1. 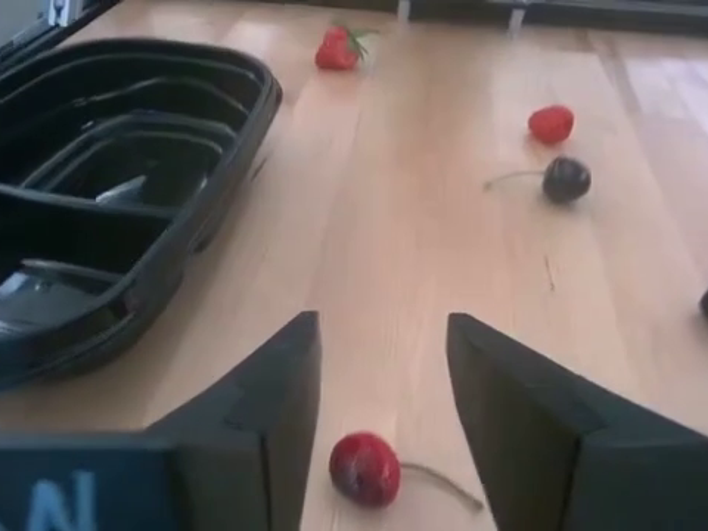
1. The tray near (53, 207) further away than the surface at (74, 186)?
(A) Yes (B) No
B
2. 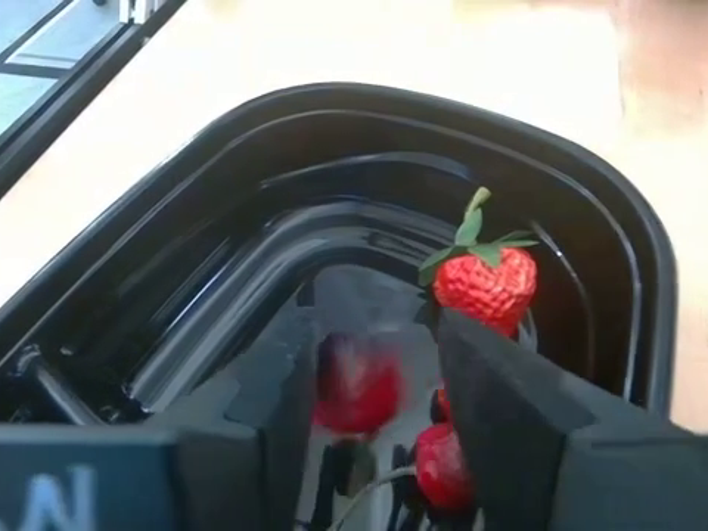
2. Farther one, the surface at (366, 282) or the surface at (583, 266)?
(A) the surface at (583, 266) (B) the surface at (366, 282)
B
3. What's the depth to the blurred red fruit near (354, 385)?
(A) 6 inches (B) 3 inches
A
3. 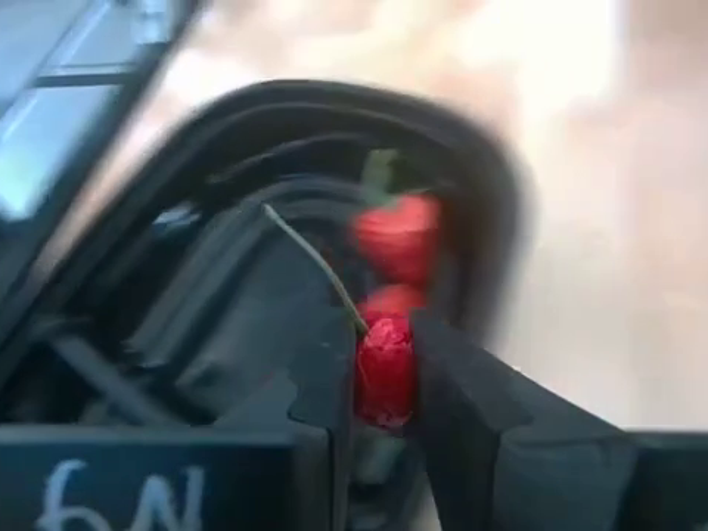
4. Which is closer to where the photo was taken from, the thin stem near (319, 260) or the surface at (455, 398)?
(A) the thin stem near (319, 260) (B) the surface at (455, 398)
B
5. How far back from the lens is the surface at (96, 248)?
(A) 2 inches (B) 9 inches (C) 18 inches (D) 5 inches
B
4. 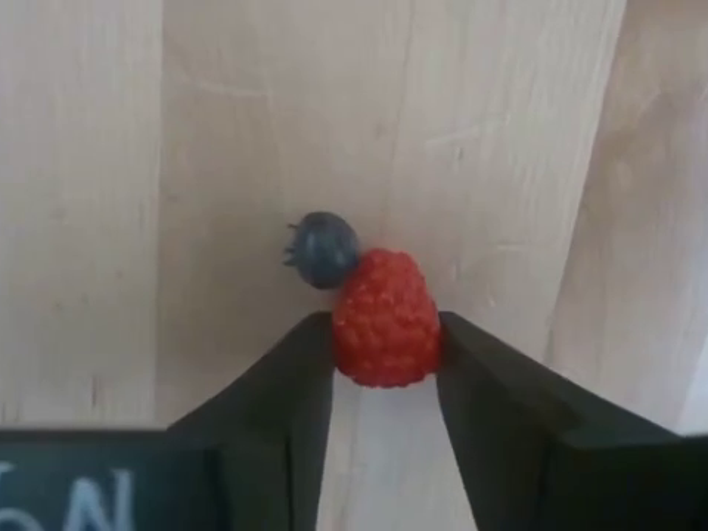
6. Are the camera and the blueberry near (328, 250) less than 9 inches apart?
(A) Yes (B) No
A
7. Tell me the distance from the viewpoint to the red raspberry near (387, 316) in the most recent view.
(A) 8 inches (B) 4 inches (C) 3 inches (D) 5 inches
B
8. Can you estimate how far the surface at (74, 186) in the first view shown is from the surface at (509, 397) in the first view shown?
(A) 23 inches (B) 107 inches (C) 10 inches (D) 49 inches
C
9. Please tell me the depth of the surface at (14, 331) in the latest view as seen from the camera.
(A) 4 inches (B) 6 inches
A
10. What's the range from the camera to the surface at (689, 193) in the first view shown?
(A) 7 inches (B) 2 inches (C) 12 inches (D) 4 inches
C
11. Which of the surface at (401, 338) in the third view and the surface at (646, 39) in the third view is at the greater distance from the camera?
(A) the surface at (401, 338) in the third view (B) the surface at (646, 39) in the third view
B
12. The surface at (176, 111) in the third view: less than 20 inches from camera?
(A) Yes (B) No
A
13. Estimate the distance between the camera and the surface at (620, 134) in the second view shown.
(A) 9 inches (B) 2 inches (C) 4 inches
A
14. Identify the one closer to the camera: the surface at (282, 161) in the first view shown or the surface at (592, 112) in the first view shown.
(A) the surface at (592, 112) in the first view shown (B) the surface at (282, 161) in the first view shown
B
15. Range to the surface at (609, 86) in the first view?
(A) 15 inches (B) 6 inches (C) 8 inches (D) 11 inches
A
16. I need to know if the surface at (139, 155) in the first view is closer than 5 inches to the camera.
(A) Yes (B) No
B
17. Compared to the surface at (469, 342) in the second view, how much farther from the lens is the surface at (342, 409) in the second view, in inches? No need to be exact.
3 inches
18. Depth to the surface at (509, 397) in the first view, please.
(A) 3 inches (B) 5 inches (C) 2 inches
A
